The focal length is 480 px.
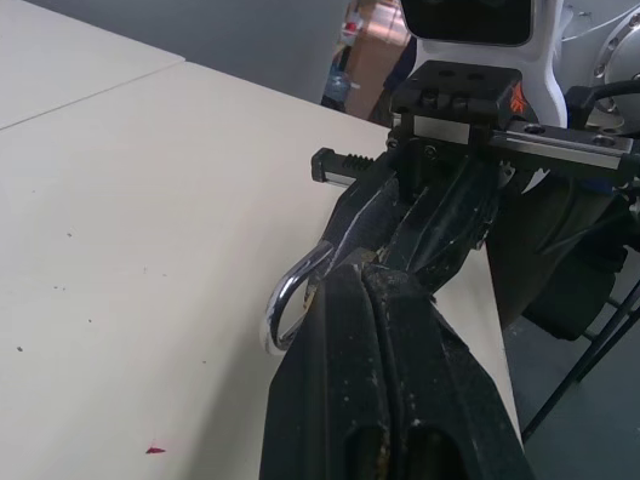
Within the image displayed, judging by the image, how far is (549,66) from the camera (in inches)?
5.59

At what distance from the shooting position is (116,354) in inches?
8.40

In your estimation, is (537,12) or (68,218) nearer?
(537,12)

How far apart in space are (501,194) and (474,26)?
0.05 meters

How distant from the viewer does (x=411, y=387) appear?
6.3 cm

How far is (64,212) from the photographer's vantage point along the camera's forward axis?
0.919 feet

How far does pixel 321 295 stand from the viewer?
0.08 meters

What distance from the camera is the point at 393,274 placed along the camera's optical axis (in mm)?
84

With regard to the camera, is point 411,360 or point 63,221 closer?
point 411,360

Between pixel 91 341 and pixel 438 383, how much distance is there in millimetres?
195

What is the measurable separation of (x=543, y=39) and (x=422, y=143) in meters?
0.04

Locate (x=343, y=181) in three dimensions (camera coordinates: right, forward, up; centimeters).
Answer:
(0.9, 18.4, 2.3)

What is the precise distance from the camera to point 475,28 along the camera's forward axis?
0.13 meters

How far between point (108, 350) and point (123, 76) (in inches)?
14.20

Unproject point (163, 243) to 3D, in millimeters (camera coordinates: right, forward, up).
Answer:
(-92, 282, -2)

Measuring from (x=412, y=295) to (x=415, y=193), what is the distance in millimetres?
73

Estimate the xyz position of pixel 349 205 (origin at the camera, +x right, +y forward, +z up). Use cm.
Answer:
(0.8, 12.5, 0.9)

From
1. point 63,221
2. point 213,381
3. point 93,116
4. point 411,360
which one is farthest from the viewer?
point 93,116

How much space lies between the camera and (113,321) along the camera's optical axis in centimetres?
22.7

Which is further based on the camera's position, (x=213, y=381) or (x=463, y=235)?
(x=213, y=381)

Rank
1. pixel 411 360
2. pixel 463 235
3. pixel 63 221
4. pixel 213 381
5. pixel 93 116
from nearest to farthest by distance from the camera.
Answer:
pixel 411 360
pixel 463 235
pixel 213 381
pixel 63 221
pixel 93 116

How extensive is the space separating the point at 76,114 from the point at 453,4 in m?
0.35

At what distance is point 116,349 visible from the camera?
0.707ft
